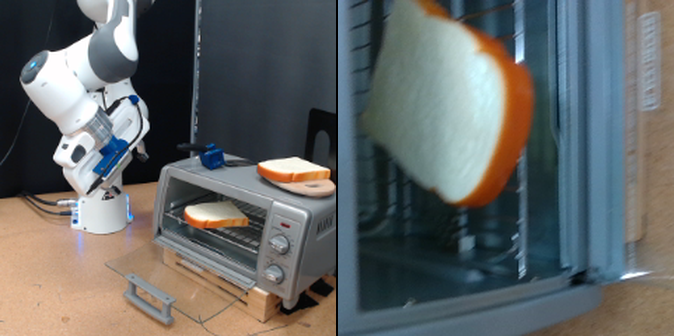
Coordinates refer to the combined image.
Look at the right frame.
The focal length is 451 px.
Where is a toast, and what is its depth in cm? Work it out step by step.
Pixel: (442, 97)
Endpoints: (403, 167), (486, 34)
Apparent span = √((486 − 403)² + (167 − 34)²) = 157 px
Real span ≈ 10.1 cm
Depth = focal length × real span ÷ apparent span = 451 × 10.1 ÷ 157 = 29.0 cm
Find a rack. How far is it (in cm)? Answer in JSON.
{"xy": [442, 222], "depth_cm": 36.7}
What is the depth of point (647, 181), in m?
0.35
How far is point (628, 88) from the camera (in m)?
0.29
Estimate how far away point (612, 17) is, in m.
0.29
